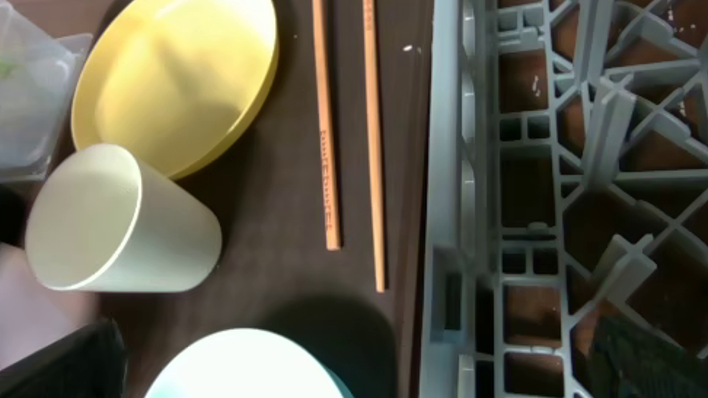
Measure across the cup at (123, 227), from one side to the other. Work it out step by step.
Actual size ≈ 7.2 cm
Edges: (123, 147), (123, 290)
Size in pixels = 290 - 147 = 143 px
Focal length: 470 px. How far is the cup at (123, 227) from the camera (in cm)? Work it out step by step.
Distance = focal length · actual size / size in pixels = 470 · 7.2 / 143 = 23.7 cm
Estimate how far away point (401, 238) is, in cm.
25.4
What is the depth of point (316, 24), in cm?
32.0
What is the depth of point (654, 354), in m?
0.075
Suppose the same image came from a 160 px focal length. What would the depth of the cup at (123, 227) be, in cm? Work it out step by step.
Distance = focal length · actual size / size in pixels = 160 · 7.2 / 143 = 8.1 cm
